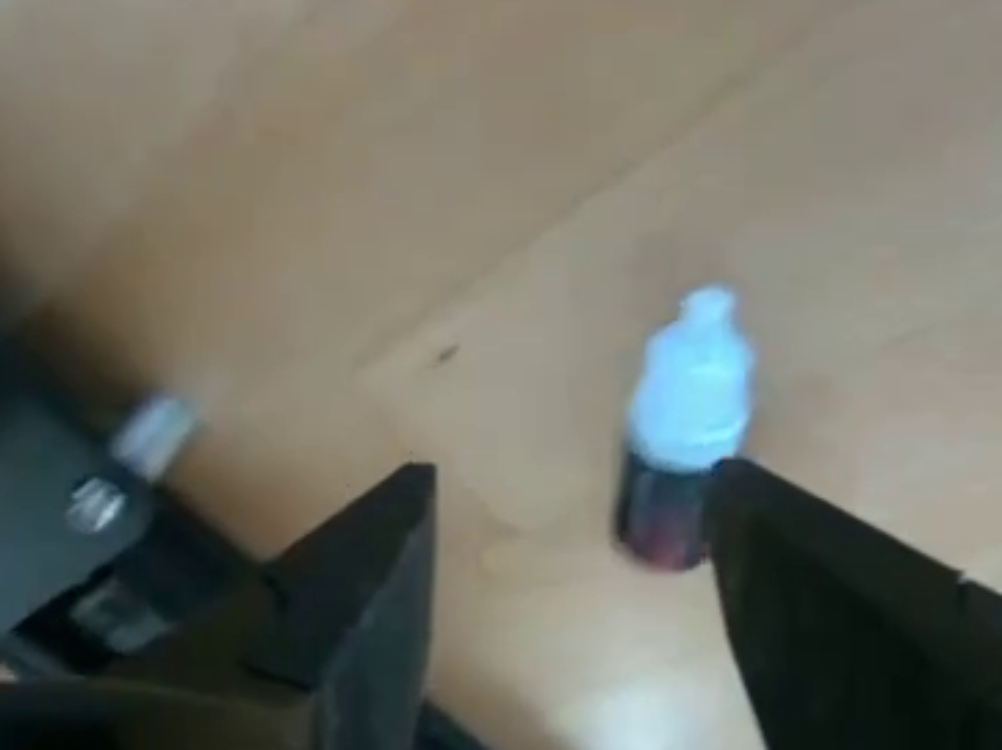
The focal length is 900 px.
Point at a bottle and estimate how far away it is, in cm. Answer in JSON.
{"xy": [693, 391], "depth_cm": 13.1}
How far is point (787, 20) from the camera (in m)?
0.11
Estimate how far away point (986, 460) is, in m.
0.14
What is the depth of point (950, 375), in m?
0.14
